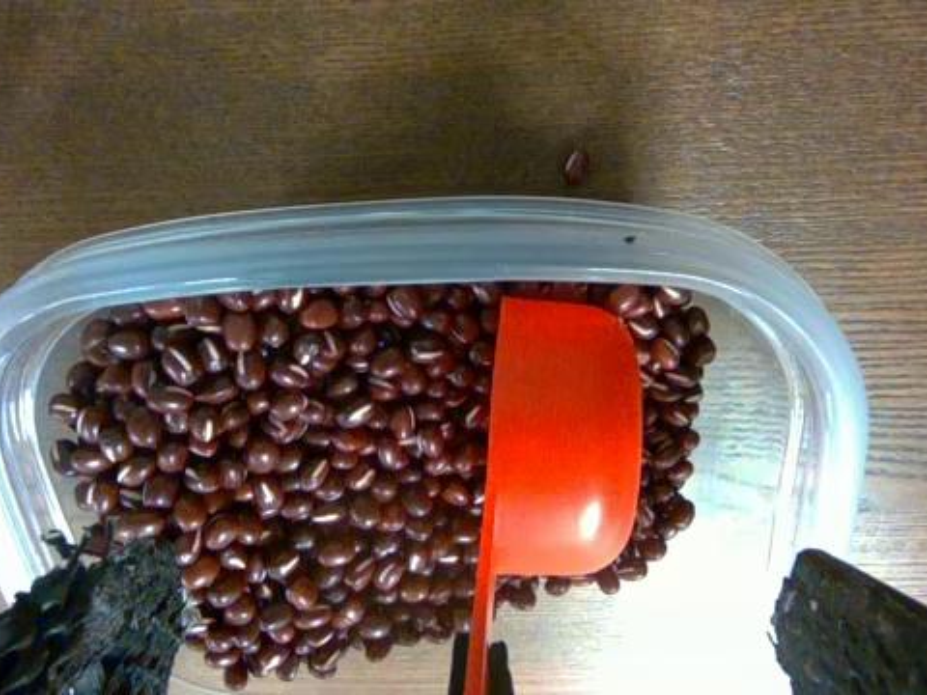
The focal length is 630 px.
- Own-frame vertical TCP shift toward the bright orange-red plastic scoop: up
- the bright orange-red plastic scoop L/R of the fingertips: right
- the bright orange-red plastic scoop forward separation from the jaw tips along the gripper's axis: 3cm
